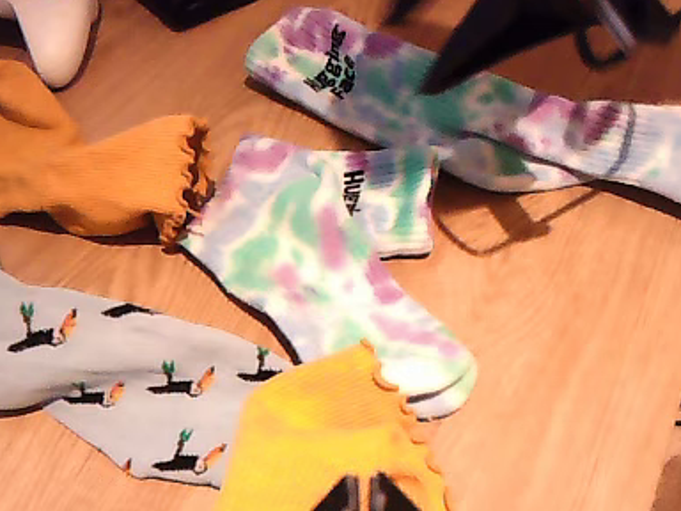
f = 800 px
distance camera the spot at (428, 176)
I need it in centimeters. The depth is 43.4 cm.
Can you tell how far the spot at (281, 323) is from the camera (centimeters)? 37.2 cm, roughly.
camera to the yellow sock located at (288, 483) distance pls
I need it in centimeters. About 29.1 cm from the camera.
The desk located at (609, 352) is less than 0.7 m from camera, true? Yep.
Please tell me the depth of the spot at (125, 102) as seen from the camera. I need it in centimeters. About 52.7 cm from the camera.
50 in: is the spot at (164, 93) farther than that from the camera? Nope.
